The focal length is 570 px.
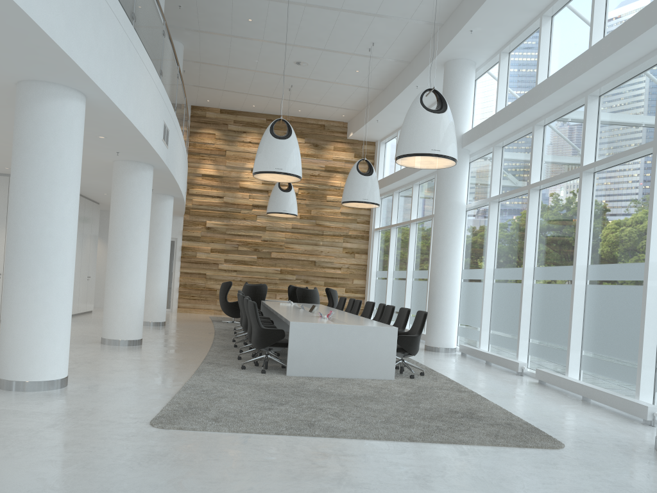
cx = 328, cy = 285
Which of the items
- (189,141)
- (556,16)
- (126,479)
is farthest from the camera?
(189,141)

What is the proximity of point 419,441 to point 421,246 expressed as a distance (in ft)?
36.2

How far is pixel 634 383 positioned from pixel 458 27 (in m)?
7.26

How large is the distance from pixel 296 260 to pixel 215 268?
268 cm

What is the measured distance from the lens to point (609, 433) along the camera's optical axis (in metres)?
5.61

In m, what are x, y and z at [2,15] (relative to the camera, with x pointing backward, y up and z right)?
(-4.22, 2.00, -2.41)

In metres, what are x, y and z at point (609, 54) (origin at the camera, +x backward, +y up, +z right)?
(-6.95, 2.82, 3.44)

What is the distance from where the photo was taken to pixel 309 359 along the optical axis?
7.66 metres

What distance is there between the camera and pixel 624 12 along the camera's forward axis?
764cm

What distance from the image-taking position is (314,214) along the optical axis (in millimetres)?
18984

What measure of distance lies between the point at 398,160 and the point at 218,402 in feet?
14.2

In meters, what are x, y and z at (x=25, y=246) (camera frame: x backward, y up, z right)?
(-5.66, 0.39, -3.01)

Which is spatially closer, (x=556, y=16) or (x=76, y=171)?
(x=76, y=171)

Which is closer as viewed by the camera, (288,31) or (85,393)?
(85,393)

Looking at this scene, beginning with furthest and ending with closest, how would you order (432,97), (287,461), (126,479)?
(432,97), (287,461), (126,479)

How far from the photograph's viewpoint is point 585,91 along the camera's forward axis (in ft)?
26.8

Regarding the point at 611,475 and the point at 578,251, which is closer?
the point at 611,475

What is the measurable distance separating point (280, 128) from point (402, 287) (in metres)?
6.79

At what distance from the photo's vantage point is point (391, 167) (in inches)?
719

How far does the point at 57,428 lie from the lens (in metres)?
4.49

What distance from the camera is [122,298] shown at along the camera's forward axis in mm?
9502

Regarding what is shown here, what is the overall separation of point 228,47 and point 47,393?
1036 centimetres

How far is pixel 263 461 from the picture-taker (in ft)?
13.2
